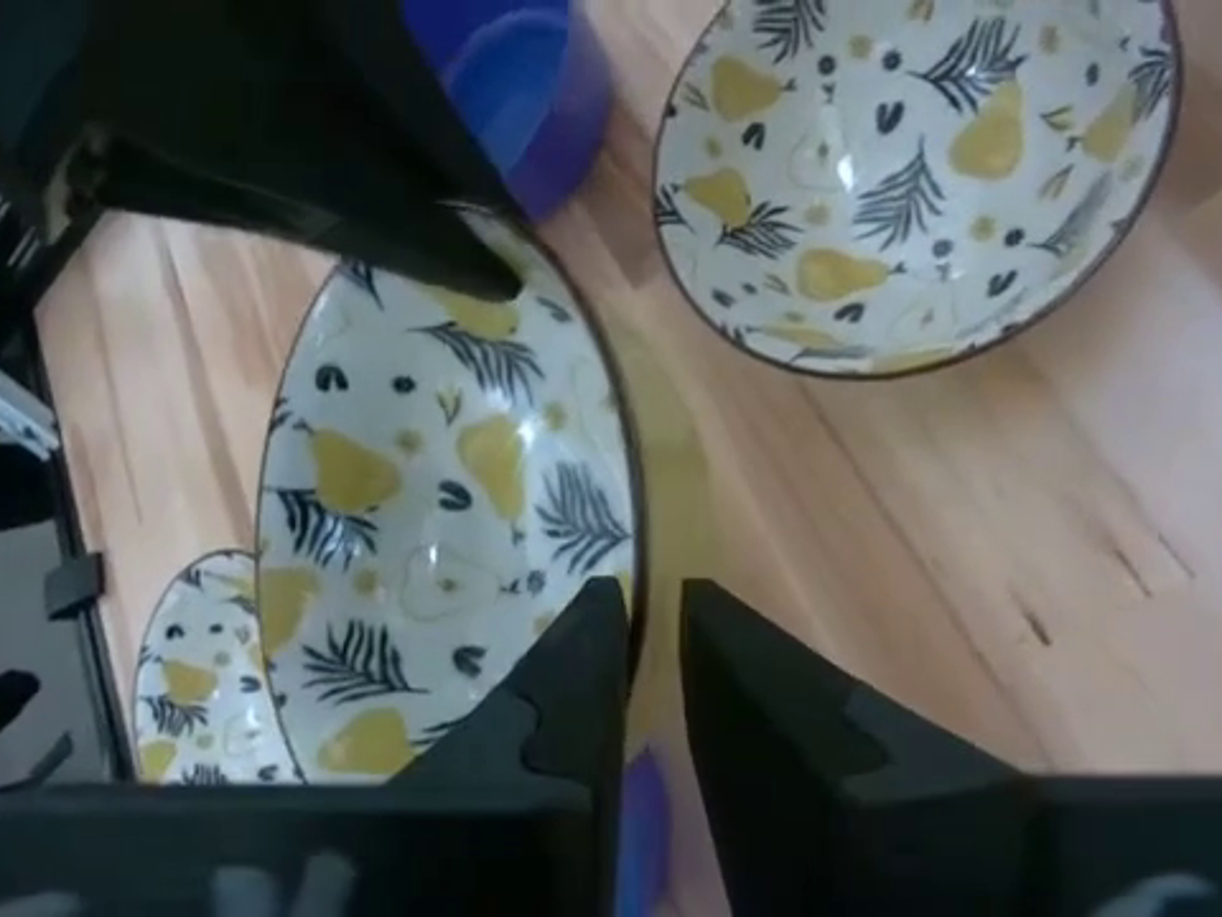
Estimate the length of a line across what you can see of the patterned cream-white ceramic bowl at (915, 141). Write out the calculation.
True size ~ 11.6 cm
Opposite edges: (655, 188), (1149, 188)
Size in pixels = 1149 - 655 = 494 px
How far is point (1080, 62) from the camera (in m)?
0.20
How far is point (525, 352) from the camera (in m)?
0.17
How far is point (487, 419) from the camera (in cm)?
17.7
